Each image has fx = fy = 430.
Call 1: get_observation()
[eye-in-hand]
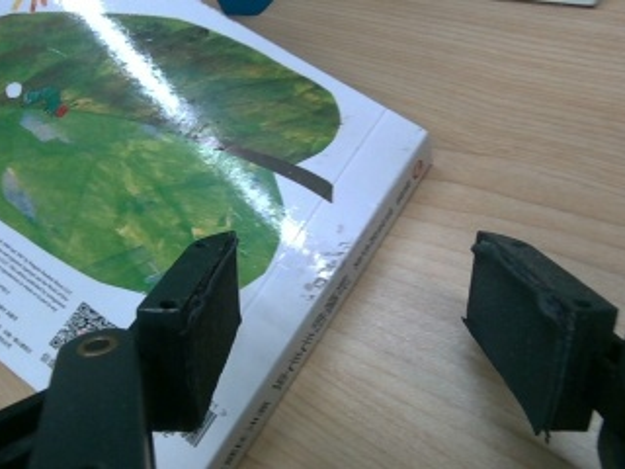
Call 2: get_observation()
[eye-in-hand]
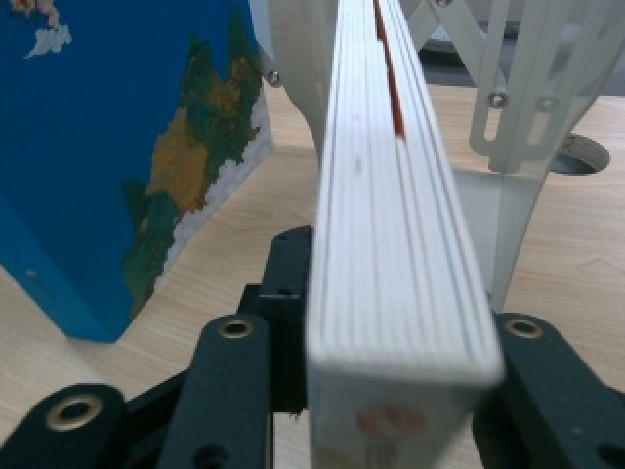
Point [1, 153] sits 13.5 centimetres from the camera.
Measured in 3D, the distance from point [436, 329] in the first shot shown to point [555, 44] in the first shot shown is 12.1 centimetres.
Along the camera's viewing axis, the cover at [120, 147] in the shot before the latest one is 13.1 centimetres out.
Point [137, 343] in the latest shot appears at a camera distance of 19.4 centimetres.
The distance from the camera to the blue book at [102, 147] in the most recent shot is 17.3 centimetres.
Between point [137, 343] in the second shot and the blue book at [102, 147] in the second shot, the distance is 8.7 centimetres.
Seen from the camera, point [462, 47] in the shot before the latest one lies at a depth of 17.4 centimetres.
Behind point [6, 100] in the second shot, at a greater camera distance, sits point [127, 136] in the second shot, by 5.0 centimetres.
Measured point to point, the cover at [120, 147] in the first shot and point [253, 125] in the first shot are 4.1 centimetres apart.
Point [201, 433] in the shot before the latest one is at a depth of 10.0 centimetres.
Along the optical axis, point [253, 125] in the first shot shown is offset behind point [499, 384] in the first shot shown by 2.2 centimetres.
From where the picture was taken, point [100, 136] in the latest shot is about 17.1 centimetres away.
